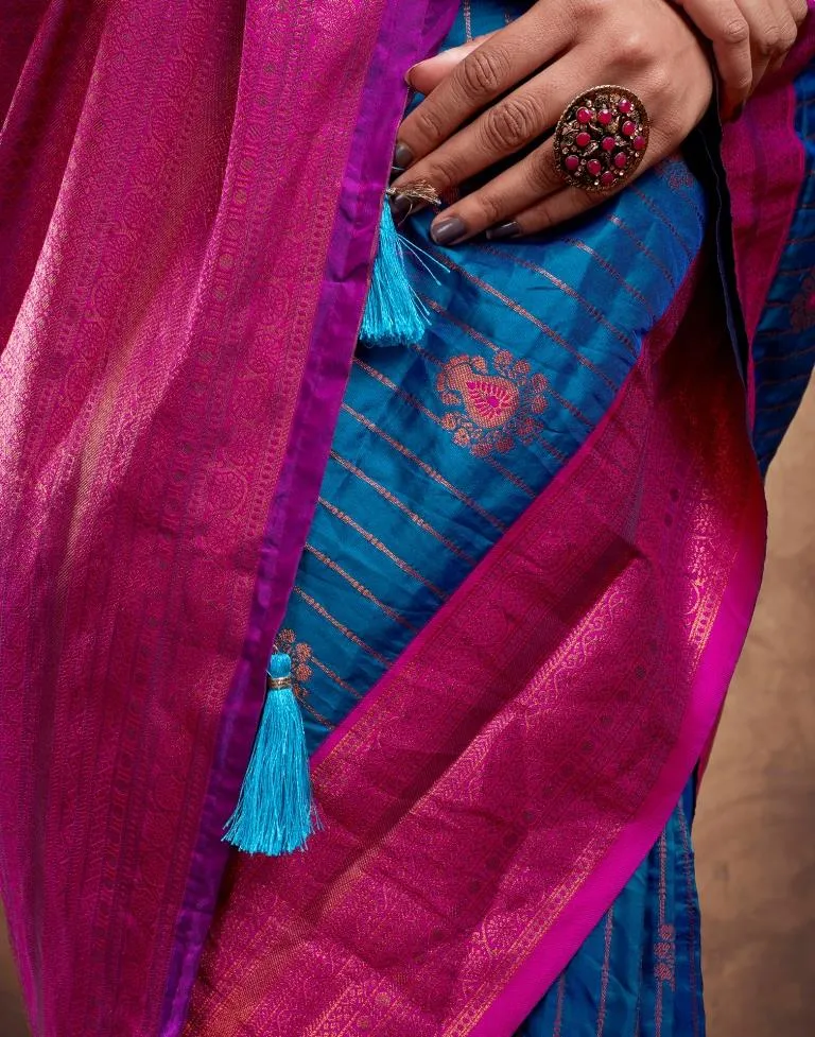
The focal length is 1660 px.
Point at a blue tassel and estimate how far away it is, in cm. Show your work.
Pixel: (275, 775)
Endpoints: (269, 856), (285, 654)
Size in the image = sqrt((285 - 269)**2 + (856 - 654)**2) = 203 px
Physical size ~ 7.9 cm
Distance from the camera = focal length * physical size / size in the image = 1660 * 7.9 / 203 = 64.6 cm
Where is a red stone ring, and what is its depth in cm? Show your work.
Pixel: (601, 138)
Endpoints: (576, 186), (625, 89)
Size in the image = sqrt((625 - 576)**2 + (186 - 89)**2) = 109 px
Physical size ~ 4.1 cm
Distance from the camera = focal length * physical size / size in the image = 1660 * 4.1 / 109 = 62.4 cm
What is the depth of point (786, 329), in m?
0.724
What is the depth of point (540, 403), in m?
0.649
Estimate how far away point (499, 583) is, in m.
0.661
